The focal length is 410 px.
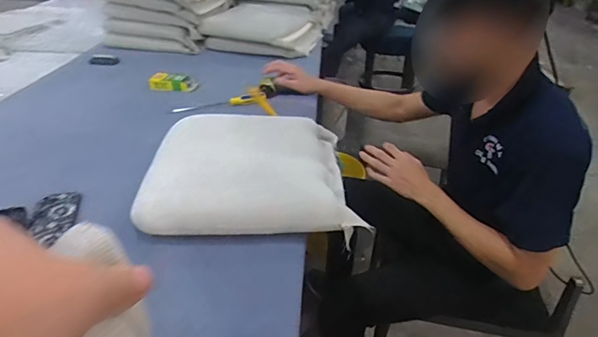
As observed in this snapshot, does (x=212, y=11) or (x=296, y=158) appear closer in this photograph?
(x=296, y=158)

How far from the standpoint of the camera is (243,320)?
678 millimetres

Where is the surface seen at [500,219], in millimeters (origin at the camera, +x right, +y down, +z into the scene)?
(535, 134, 1097)

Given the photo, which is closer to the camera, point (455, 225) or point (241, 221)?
point (241, 221)

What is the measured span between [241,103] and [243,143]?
434 mm

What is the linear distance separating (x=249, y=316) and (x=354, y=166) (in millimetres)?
1270

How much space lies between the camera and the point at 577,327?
4.974ft

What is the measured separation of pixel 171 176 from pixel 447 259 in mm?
792

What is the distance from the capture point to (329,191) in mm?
864

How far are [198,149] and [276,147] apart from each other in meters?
0.18

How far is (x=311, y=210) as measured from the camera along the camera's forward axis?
2.674 feet

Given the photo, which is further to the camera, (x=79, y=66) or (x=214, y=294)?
(x=79, y=66)

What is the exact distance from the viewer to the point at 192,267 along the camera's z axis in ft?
2.42

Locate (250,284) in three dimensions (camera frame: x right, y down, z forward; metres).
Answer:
(-0.085, 0.205, 0.728)

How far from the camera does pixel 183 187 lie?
2.797 ft

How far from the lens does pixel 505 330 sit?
3.668 ft

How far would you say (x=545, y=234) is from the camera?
1.03 metres

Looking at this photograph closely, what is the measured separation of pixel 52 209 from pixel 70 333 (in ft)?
2.75

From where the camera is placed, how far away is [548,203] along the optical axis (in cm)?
94.3

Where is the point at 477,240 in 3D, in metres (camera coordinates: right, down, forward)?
(0.413, 0.167, 0.955)

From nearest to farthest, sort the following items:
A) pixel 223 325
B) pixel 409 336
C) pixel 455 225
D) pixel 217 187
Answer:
pixel 223 325, pixel 217 187, pixel 455 225, pixel 409 336

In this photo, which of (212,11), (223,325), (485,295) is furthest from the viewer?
(212,11)

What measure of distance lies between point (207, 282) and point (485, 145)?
0.67 m
